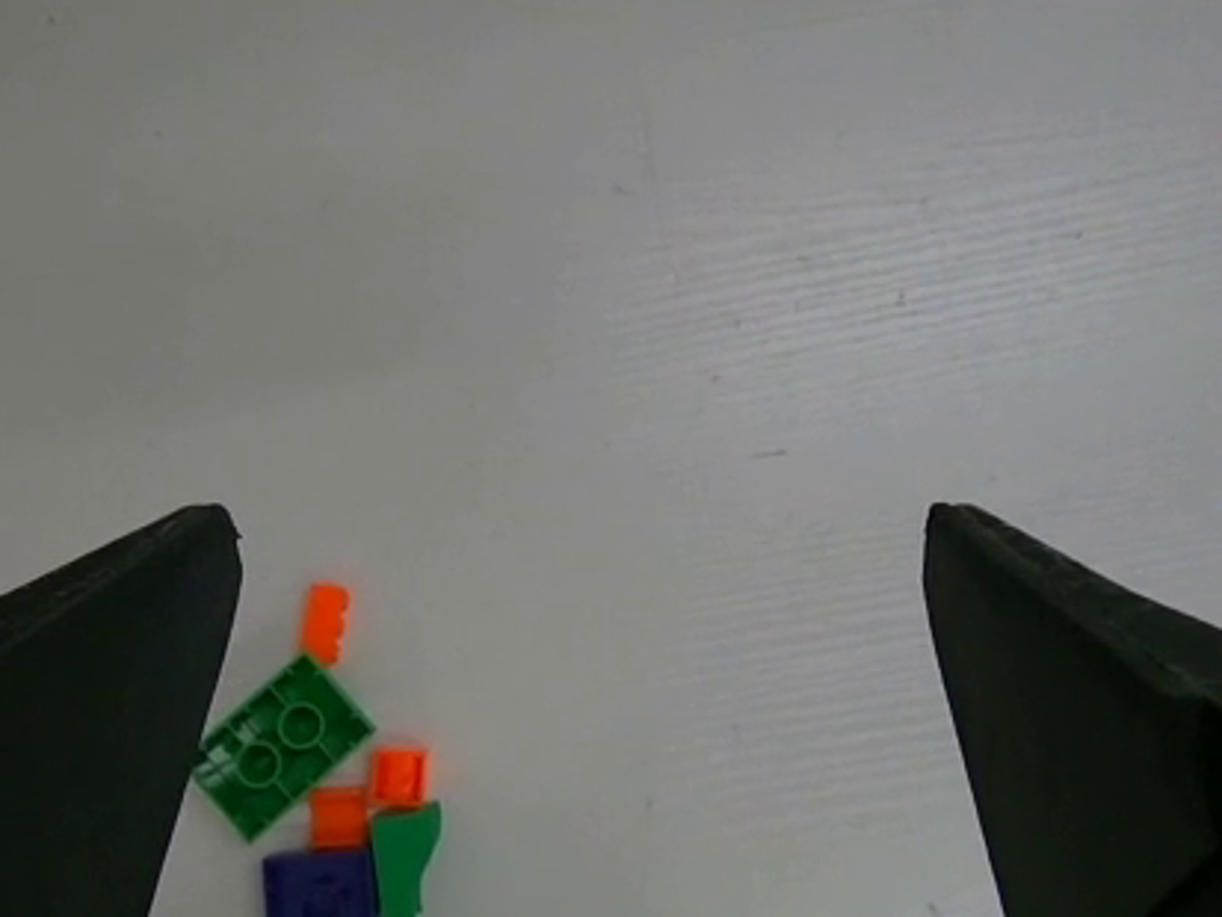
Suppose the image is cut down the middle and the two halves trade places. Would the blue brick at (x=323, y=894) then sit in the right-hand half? yes
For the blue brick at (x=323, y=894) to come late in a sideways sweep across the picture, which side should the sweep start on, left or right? right
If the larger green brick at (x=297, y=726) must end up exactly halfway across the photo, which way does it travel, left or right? right
